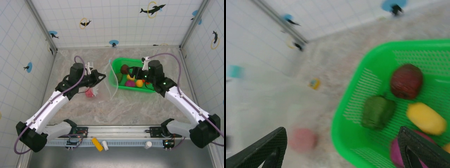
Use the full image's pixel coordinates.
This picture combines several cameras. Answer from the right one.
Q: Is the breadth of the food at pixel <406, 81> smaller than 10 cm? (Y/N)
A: Y
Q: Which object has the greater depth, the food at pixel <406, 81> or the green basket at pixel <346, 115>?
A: The green basket is deeper.
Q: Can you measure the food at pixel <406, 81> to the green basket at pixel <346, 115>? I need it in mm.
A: Looks like 147 mm.
